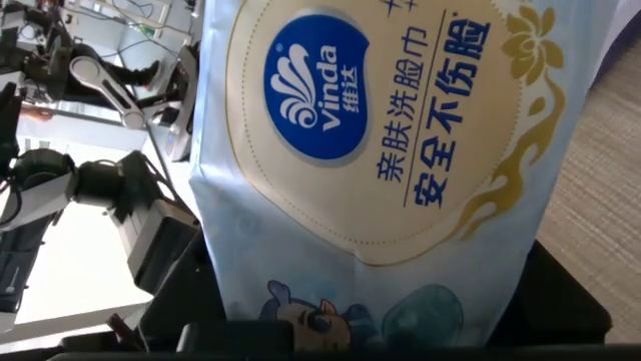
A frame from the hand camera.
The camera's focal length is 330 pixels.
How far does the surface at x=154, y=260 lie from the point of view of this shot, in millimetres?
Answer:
525 millimetres
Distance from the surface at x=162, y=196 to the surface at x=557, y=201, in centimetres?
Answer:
54.6 centimetres
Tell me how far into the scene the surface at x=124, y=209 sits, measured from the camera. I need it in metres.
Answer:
0.598 metres
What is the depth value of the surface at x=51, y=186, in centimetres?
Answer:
55.8 centimetres
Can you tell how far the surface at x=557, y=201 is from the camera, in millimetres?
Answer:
214 millimetres
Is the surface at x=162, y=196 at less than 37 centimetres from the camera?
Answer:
no
